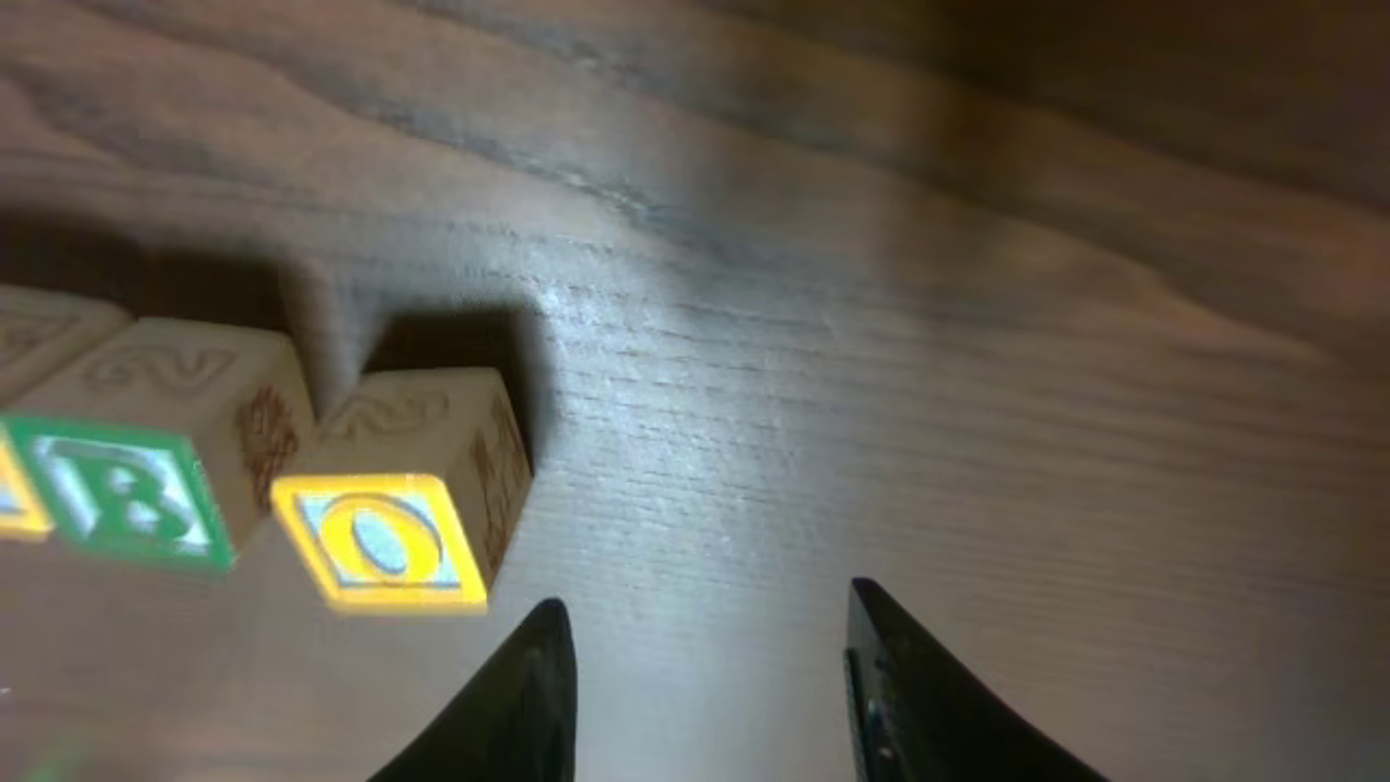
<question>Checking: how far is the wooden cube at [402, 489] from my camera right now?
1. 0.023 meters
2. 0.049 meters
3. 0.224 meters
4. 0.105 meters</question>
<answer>4</answer>
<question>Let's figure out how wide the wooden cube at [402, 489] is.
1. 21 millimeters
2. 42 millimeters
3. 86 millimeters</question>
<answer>2</answer>
